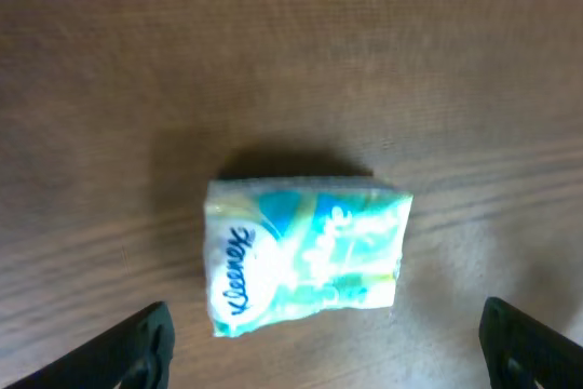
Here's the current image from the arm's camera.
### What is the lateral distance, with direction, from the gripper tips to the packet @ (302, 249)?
Left by 0.9 cm

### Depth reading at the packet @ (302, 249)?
12.6 cm

